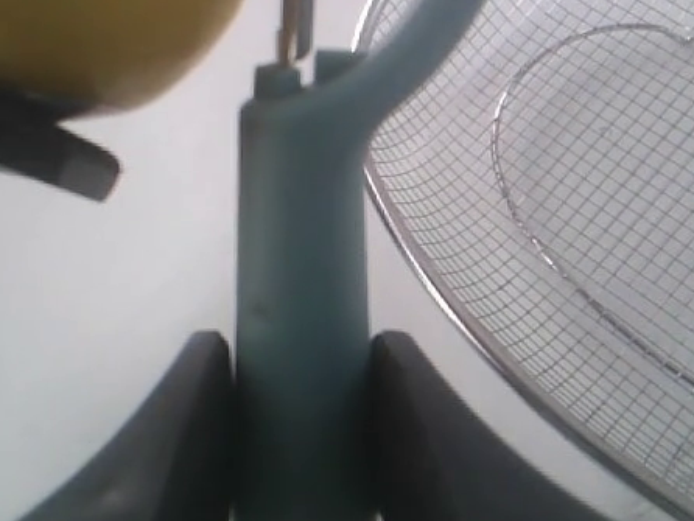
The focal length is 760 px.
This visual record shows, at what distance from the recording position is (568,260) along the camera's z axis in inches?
12.26

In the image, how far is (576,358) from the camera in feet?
0.984

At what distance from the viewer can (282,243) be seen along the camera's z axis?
0.099 metres

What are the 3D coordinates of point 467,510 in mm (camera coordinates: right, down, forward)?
(11, 23, 74)

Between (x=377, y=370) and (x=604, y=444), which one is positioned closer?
(x=377, y=370)

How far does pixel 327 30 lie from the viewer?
37.1cm

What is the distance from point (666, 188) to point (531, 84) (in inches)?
2.75

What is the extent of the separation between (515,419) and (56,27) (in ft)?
0.816

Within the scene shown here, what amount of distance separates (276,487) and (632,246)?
0.240 metres

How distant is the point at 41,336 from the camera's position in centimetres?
36.5

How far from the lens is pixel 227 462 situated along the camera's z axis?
11.1 cm

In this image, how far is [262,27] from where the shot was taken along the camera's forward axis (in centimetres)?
38.4

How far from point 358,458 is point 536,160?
0.800ft

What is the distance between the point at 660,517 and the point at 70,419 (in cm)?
24.1

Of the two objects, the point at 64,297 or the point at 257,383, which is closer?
the point at 257,383

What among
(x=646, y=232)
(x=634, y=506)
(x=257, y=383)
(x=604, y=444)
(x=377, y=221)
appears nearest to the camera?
(x=257, y=383)

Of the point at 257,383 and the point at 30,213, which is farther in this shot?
the point at 30,213

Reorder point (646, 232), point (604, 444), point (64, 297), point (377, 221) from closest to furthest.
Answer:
point (604, 444) → point (646, 232) → point (377, 221) → point (64, 297)

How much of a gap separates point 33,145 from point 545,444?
24.1 cm

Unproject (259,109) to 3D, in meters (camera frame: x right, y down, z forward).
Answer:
(-0.011, -0.020, 0.099)

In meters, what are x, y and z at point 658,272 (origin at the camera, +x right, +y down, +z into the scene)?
(0.117, 0.004, 0.302)

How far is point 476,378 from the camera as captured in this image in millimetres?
309

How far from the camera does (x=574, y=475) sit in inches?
11.49
